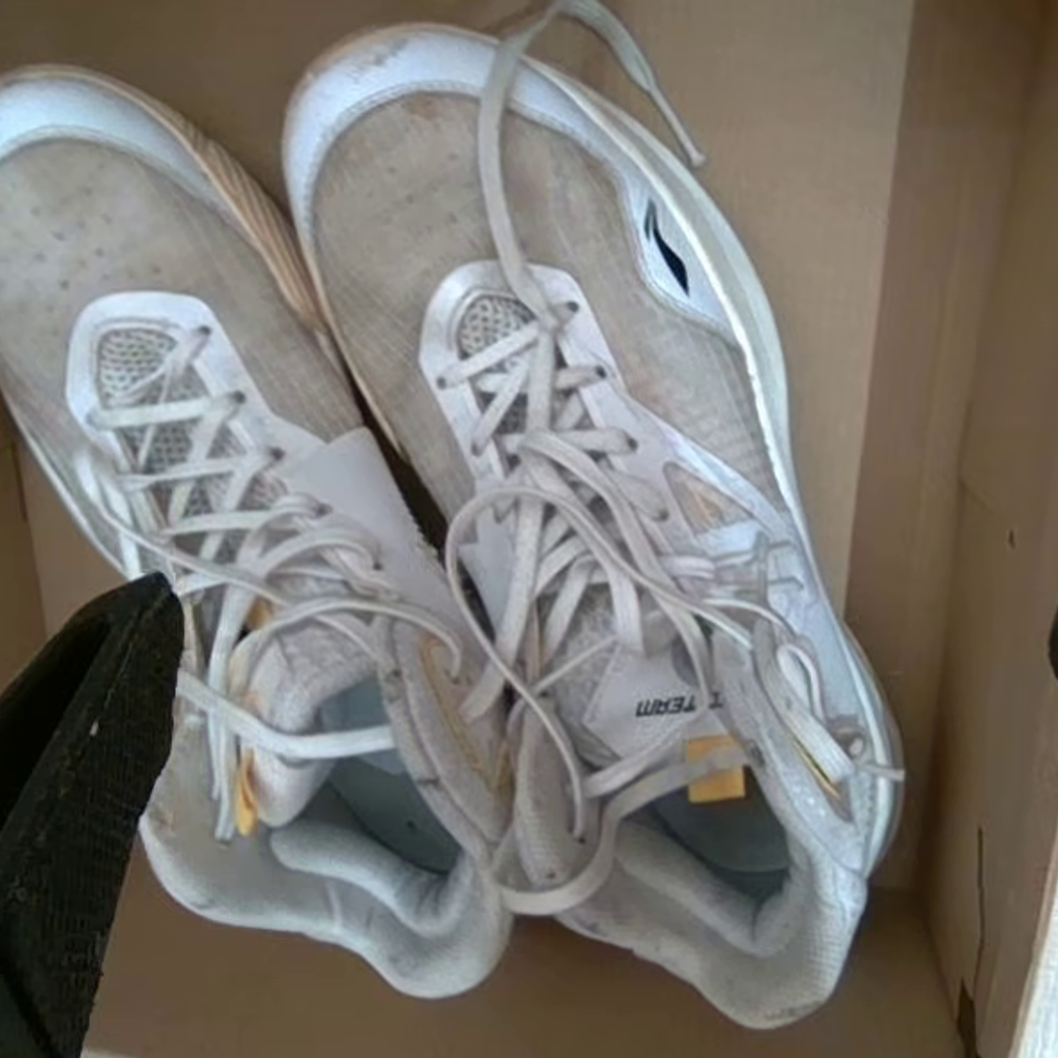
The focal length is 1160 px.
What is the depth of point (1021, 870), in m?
0.290
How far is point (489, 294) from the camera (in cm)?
30.1
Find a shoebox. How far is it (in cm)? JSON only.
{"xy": [953, 140], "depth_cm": 32.5}
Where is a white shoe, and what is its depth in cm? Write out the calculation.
Position in the image: (332, 811)
Edge pixels: (94, 75), (384, 979)
Span in the image = sqrt((384 - 94)^2 + (979 - 75)^2) = 949 px
Physical span: about 25.7 cm
Depth = focal length * physical span / span in the image = 1160 * 25.7 / 949 = 31.4 cm
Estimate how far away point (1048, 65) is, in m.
0.302
